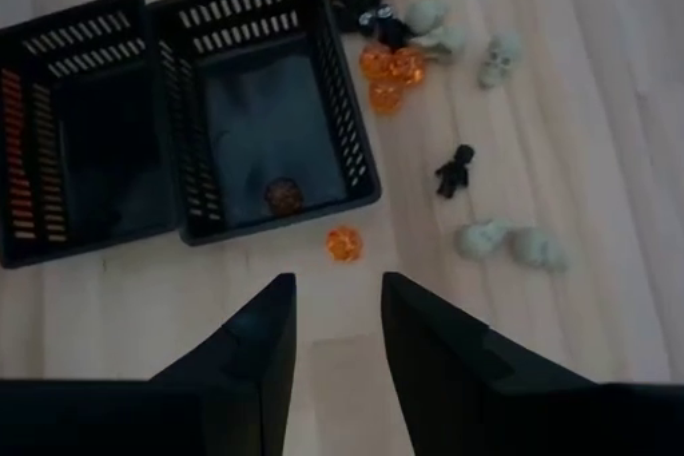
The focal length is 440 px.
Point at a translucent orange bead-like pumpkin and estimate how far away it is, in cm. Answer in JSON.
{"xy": [342, 237], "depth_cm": 27.4}
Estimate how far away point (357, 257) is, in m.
0.278
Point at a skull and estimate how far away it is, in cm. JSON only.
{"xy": [502, 59], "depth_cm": 28.0}
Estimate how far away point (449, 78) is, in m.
0.293
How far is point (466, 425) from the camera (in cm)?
6.3
